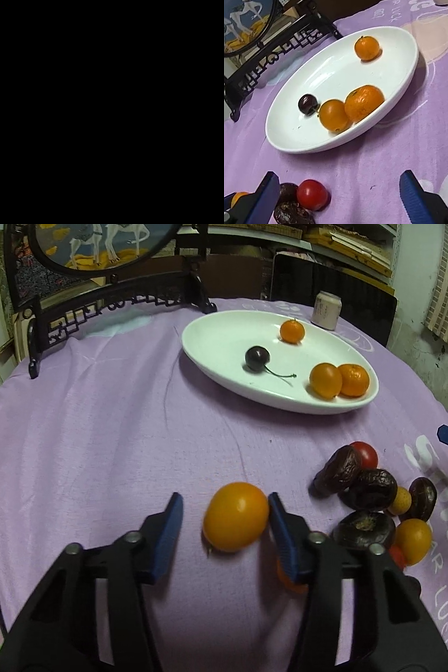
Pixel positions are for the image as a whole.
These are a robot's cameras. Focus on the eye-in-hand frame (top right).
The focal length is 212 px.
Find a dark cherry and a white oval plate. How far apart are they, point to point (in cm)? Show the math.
Dark cherry: at (307, 104), depth ≈ 30.8 cm
White oval plate: at (309, 136), depth ≈ 28.4 cm
Difference across the image ≈ 4.6 cm
Depth difference = 30.8 - 28.4 = 2.4 cm
Straight-line distance = √(difference across the image² + depth difference²) = √(4.6² + 2.4²) = 5.2 cm
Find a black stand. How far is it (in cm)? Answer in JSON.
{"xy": [227, 5], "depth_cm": 43.6}
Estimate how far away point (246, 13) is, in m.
0.466
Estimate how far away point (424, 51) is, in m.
0.276
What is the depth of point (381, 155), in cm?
20.6
